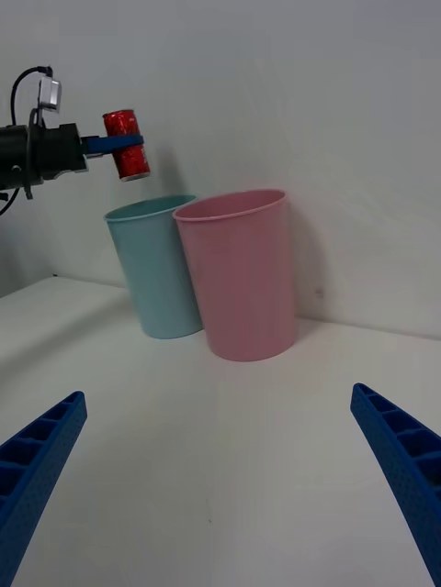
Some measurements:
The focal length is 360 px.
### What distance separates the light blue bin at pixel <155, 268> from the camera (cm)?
around 57.2 centimeters

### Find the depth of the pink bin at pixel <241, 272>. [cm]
around 47.0 centimeters

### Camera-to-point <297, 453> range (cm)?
around 37.6 centimeters

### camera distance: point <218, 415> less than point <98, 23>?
yes

